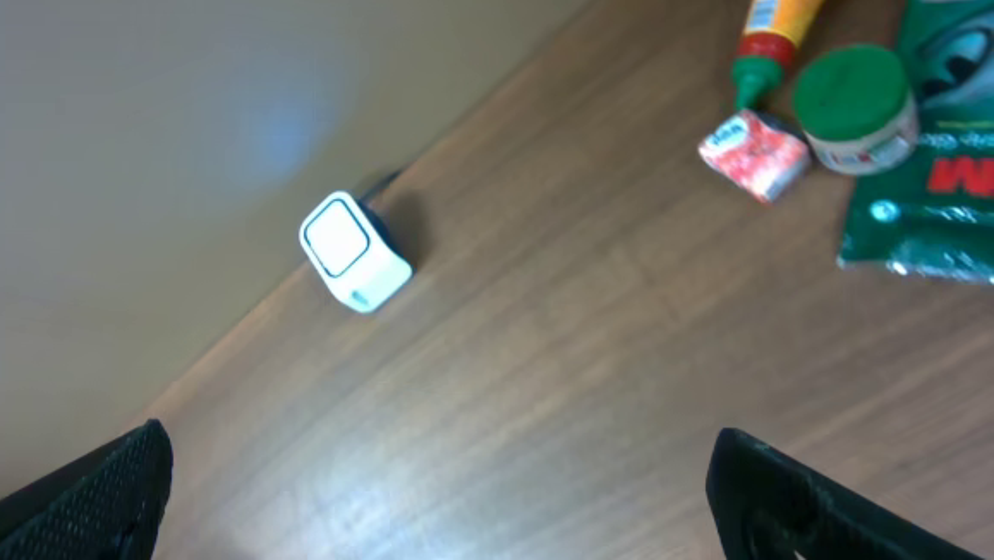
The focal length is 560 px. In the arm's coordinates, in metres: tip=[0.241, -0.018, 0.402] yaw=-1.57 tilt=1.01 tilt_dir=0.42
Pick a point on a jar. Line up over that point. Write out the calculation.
Jar: pixel (854, 95)
Where the gripper would land: (747, 504)
Error right in the image ≈ 0.133 m
Error up in the image ≈ 0.261 m
Image right, in the arm's axes = (cos(yaw), sin(yaw)) = (cos(-1.57), sin(-1.57)) = (0.001, -1.000)
Image up, in the arm's axes = (-sin(yaw), cos(yaw)) = (1.000, 0.001)
Move = error right · image right + error up · image up = 0.133 · (0.001, -1.000) + 0.261 · (1.000, 0.001) = (0.261, -0.133) m
Target = tip + move = (0.241, -0.018) + (0.261, -0.133) = (0.502, -0.151) m
Distance to move = √(0.261² + (-0.133)²) = 0.293 m
Lined up before the move (within 0.02 m)? 0.293 ≥ 0.02, so no
